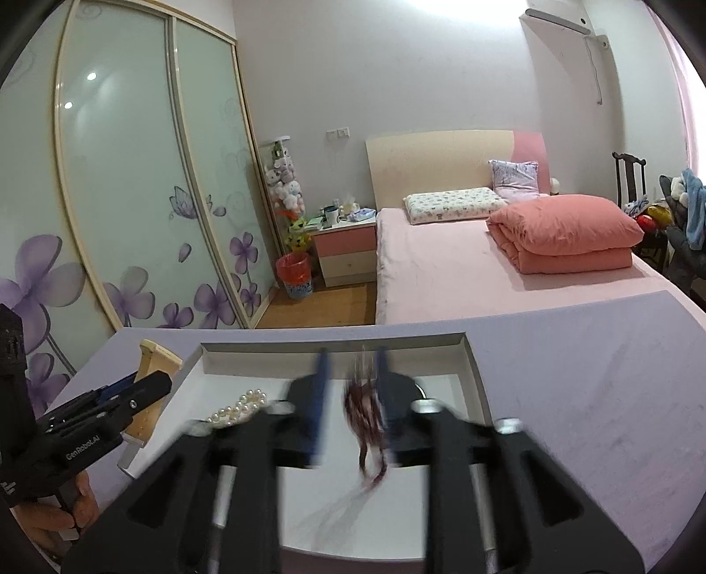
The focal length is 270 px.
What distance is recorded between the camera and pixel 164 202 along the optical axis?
3.473 feet

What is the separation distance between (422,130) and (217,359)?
203.6 centimetres

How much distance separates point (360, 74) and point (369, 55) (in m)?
0.193

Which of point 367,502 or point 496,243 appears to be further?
point 496,243

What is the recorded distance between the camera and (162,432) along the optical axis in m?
0.217

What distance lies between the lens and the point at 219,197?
1.490 m

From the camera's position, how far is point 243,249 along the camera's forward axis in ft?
5.715

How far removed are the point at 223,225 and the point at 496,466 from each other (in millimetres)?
1745

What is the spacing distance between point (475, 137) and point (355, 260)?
1.317 m

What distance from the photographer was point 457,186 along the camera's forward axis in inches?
72.72

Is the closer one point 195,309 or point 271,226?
point 195,309

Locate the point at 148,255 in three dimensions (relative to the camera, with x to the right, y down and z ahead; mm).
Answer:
(-908, -140, 955)

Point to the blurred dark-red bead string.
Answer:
[363,410]

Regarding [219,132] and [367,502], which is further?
[219,132]

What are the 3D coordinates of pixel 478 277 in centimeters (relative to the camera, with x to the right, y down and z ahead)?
(49.0, -3.9, 99.0)

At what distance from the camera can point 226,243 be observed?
1550 mm

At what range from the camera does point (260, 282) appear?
6.383 feet

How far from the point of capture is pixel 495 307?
0.811 m
